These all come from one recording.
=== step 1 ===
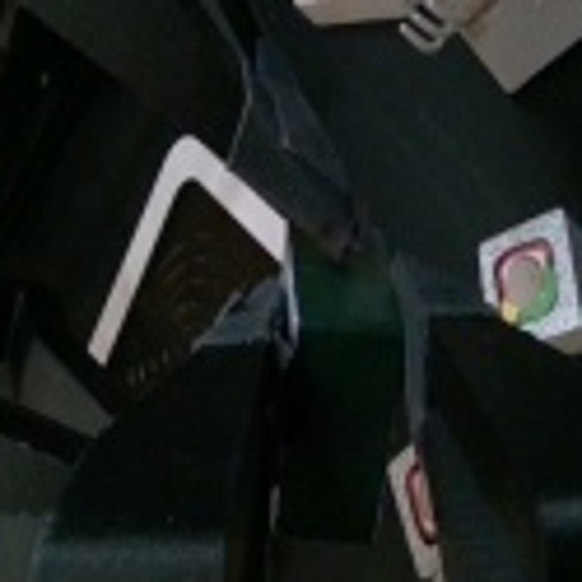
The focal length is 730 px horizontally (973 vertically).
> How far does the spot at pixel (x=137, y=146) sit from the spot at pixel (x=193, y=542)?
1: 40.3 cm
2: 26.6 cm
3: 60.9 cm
1
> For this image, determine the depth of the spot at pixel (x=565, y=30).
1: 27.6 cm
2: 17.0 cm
1
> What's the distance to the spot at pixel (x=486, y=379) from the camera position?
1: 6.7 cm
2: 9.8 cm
2
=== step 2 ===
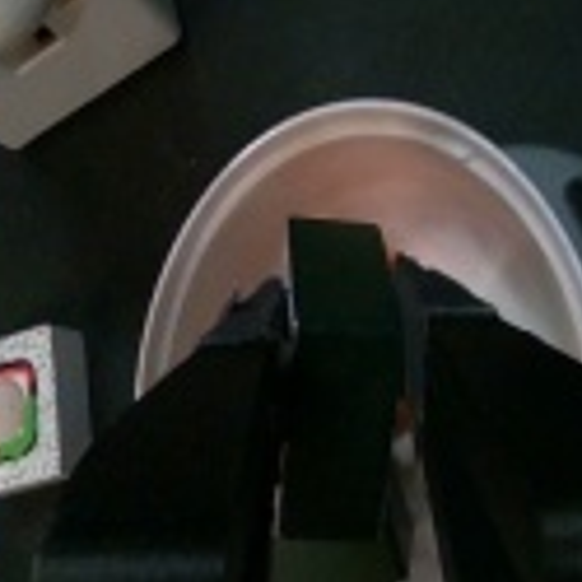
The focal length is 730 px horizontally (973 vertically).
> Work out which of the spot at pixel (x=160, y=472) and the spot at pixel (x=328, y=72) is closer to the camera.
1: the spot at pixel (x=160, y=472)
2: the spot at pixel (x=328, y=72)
1
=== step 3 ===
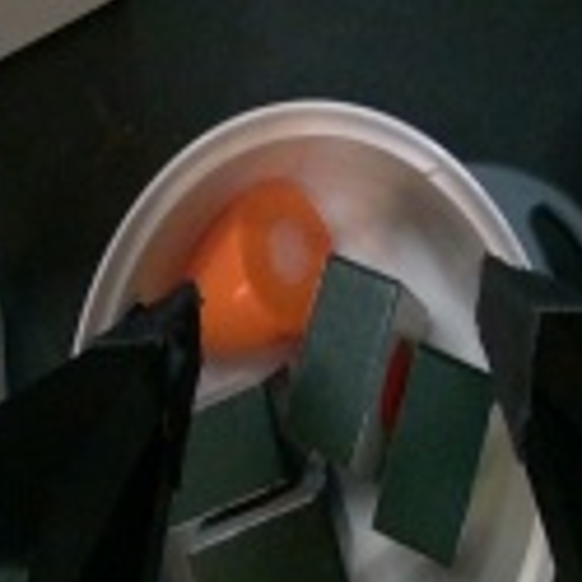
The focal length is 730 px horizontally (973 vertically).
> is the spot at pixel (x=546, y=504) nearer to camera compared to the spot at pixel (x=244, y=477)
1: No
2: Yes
2
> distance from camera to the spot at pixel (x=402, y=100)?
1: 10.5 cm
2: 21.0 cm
2
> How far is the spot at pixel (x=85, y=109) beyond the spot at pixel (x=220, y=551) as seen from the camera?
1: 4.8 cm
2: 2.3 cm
1
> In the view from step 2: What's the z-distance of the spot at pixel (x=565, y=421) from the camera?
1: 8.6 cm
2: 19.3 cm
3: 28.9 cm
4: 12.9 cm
1
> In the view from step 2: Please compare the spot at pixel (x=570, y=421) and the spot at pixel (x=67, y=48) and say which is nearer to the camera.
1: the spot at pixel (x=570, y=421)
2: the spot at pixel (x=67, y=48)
1
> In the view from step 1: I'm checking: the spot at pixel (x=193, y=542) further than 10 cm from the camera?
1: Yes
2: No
2
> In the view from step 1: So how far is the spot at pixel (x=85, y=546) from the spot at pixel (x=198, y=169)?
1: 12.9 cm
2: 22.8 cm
2
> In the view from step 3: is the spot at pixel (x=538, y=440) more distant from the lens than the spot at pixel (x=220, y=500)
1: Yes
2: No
2
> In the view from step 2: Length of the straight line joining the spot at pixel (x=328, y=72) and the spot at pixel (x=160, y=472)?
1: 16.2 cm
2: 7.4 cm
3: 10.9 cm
1
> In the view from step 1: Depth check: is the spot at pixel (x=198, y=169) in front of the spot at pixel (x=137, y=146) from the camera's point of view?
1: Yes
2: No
1
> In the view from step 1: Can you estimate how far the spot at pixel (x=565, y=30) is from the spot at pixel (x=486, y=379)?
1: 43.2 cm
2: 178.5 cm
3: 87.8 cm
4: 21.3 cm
4
